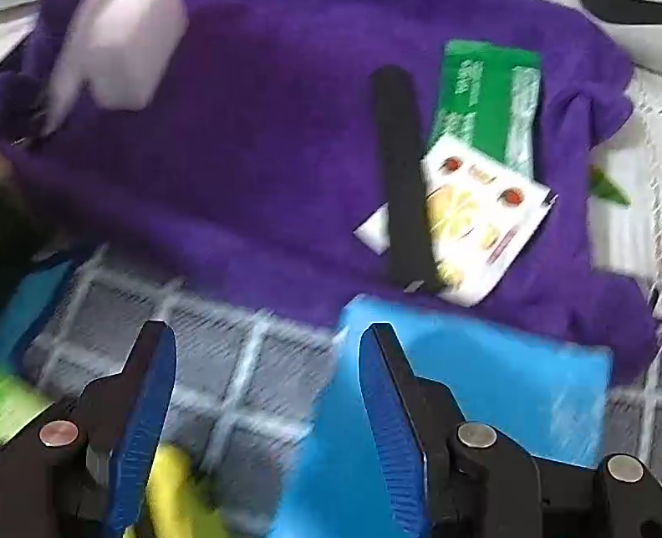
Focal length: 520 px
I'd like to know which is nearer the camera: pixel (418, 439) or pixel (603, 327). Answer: pixel (418, 439)
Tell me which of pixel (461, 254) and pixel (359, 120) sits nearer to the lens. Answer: pixel (461, 254)
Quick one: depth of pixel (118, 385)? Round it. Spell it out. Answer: nine centimetres
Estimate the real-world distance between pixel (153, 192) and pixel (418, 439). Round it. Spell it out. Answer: twenty centimetres
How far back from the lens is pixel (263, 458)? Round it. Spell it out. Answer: nineteen centimetres
